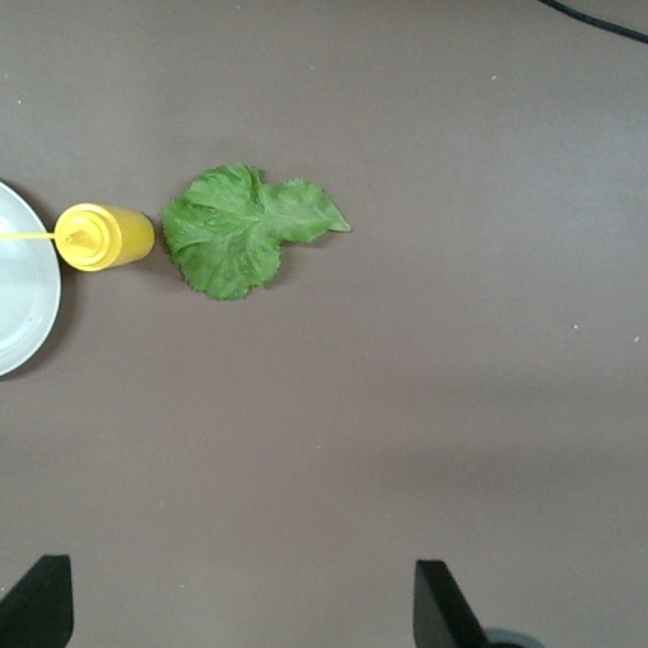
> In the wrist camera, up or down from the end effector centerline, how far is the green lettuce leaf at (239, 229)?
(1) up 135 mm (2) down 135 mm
(1)
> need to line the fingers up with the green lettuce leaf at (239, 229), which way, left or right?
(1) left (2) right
(1)
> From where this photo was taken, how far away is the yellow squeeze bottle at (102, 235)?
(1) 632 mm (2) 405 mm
(2)
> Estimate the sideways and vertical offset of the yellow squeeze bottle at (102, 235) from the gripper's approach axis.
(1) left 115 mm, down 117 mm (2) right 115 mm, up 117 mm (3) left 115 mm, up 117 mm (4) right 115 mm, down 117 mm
(3)
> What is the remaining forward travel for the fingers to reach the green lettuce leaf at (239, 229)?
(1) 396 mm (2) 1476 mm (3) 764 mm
(1)
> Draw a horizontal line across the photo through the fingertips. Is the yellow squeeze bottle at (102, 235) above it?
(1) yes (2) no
(1)
